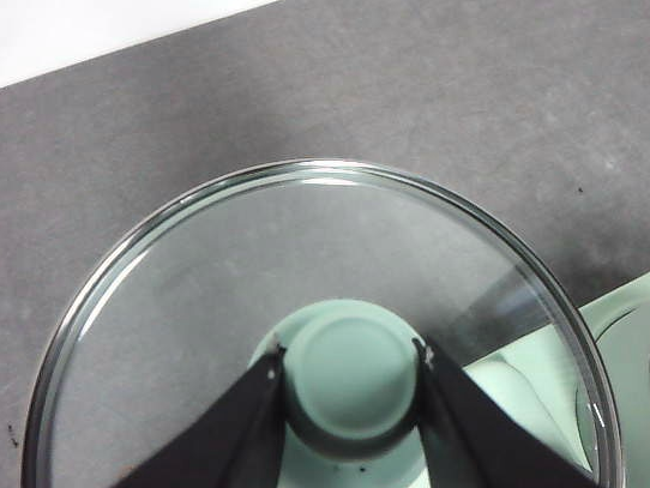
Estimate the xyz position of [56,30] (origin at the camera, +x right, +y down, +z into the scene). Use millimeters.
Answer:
(-213, -171, 443)

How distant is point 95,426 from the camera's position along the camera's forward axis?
36.9cm

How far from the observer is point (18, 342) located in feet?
1.287

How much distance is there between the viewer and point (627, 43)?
1.648ft

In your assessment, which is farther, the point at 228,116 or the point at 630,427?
the point at 228,116

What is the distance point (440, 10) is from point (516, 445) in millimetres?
510

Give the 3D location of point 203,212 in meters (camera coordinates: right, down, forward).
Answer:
(-0.038, -0.010, 0.171)

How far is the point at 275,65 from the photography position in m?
0.486

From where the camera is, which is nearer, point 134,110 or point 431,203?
point 431,203

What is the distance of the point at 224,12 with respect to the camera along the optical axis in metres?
0.501

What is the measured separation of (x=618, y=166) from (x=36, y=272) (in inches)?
18.49

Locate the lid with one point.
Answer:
(320, 300)

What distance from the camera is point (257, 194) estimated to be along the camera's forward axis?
175 mm

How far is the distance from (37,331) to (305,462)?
34.5 centimetres

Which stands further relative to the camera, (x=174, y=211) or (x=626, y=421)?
(x=626, y=421)

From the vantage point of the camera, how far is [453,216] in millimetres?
178

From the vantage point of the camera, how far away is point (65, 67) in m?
0.479

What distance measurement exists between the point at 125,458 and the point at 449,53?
419 mm
